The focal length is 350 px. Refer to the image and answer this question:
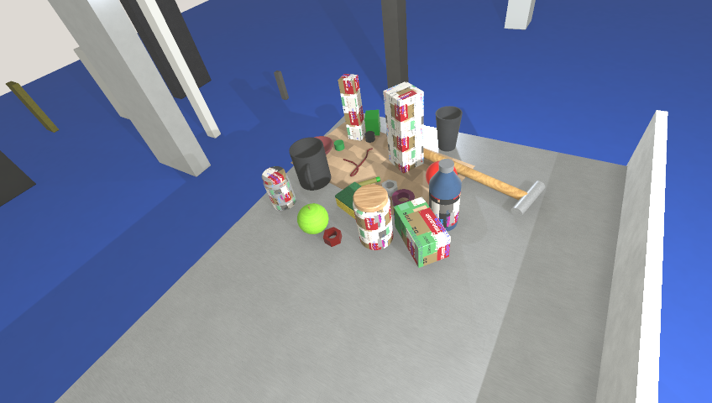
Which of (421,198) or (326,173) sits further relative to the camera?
(326,173)

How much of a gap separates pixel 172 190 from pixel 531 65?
2.546 metres

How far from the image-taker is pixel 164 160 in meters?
2.196

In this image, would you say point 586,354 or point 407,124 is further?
point 407,124

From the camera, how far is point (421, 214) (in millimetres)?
749

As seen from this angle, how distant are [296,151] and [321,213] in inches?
9.03

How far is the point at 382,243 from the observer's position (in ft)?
2.517

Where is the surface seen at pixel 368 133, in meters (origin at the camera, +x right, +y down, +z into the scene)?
(0.037, -0.207, 1.067)

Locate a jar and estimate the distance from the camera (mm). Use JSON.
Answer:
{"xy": [279, 188], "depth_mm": 855}

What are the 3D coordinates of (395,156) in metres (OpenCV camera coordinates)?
(0.106, -0.122, 0.950)

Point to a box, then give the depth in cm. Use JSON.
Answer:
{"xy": [405, 125], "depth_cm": 85.0}

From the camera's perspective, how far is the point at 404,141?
88.0 centimetres

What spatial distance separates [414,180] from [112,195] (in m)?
1.996

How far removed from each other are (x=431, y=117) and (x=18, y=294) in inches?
93.05

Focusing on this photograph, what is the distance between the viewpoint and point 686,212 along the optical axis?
4.795 ft

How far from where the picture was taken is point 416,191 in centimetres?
89.7

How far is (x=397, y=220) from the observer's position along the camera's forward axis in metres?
0.781

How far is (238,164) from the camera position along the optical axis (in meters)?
2.143

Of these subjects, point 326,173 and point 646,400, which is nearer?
point 646,400

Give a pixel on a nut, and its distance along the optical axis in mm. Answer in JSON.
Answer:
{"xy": [330, 233], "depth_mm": 827}
